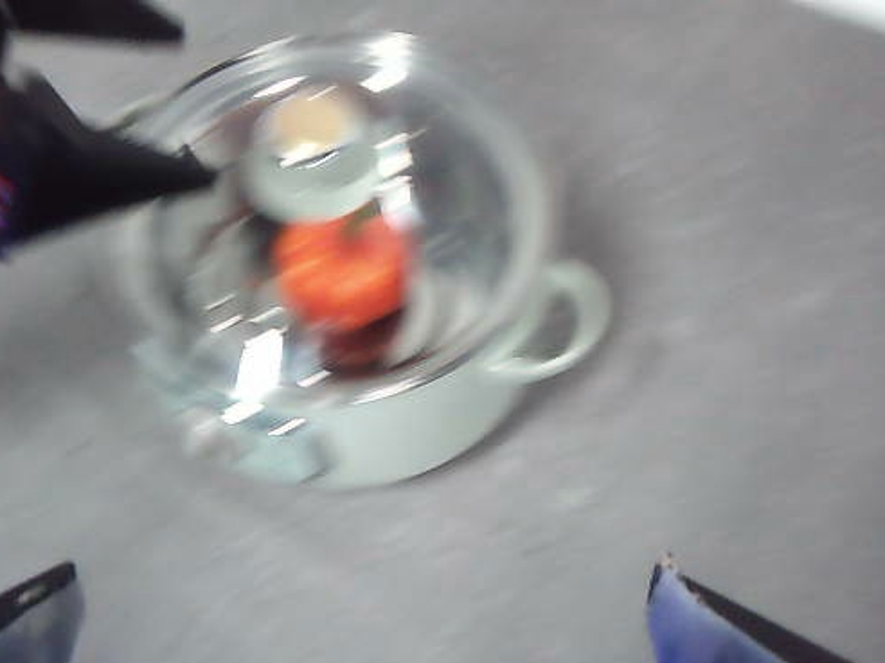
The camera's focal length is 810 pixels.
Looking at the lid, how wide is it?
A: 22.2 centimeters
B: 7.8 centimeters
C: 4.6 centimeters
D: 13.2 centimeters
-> A
